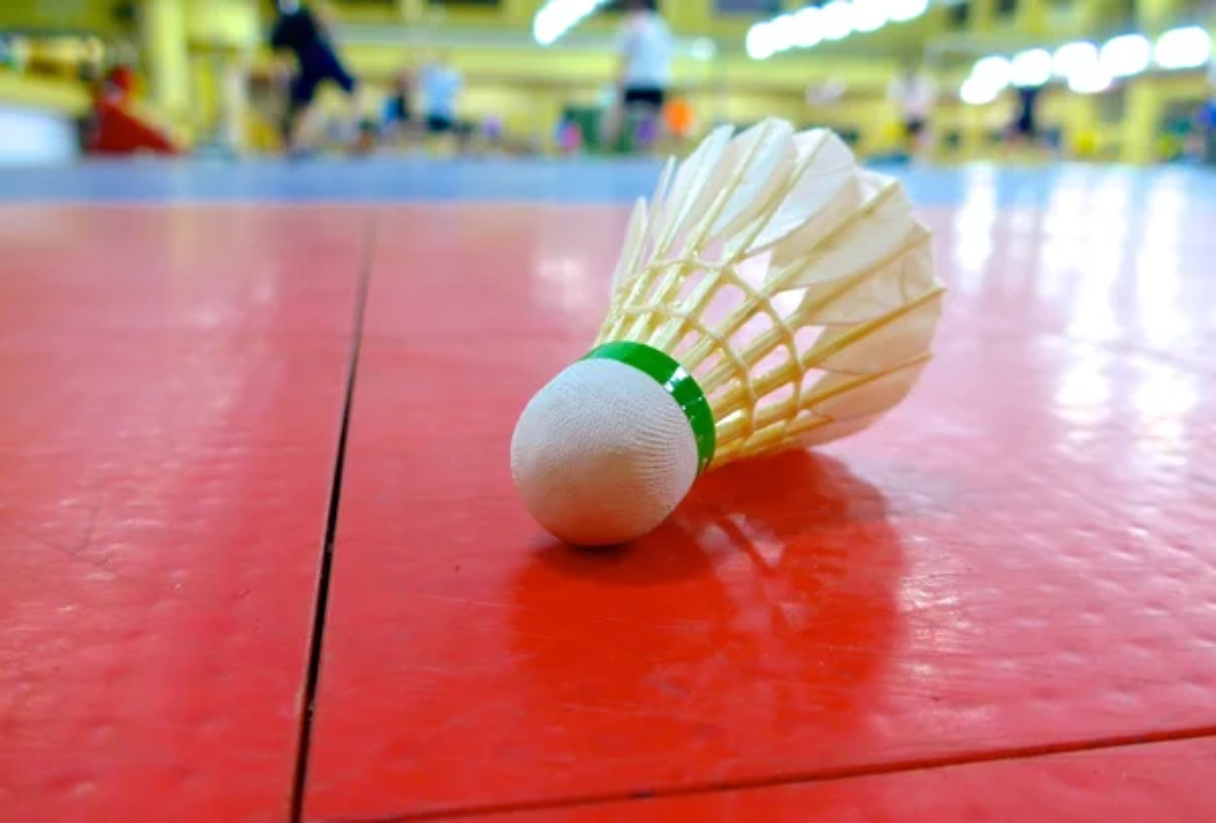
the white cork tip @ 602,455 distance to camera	221 millimeters
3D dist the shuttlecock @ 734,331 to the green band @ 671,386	18 millimeters
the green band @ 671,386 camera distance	228 millimeters
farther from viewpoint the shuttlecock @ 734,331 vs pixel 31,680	the shuttlecock @ 734,331
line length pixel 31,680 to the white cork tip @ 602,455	77 millimeters
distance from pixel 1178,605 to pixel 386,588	107 millimeters
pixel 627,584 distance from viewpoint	224 millimeters
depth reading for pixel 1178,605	221 millimeters
